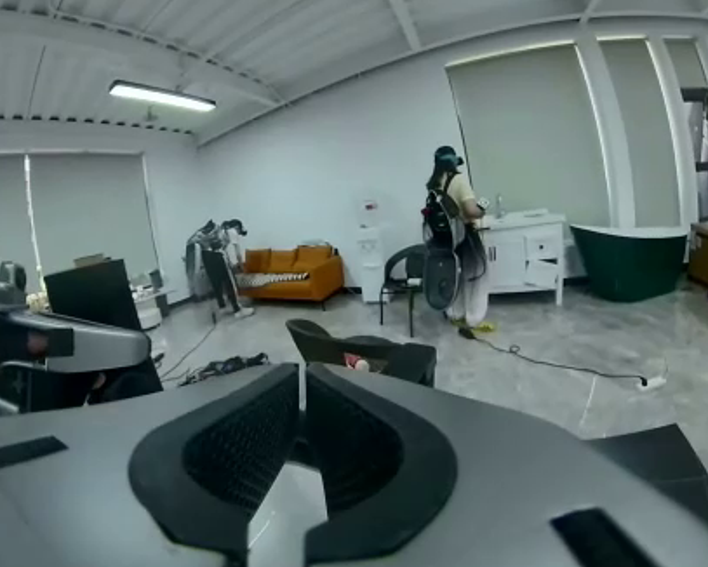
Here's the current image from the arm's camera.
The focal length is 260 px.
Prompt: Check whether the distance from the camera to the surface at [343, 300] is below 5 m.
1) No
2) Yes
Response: 2

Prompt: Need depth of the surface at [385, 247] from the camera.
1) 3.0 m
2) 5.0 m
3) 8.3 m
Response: 1

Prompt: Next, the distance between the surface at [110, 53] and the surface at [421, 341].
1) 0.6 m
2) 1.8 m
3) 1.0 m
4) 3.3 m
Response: 4

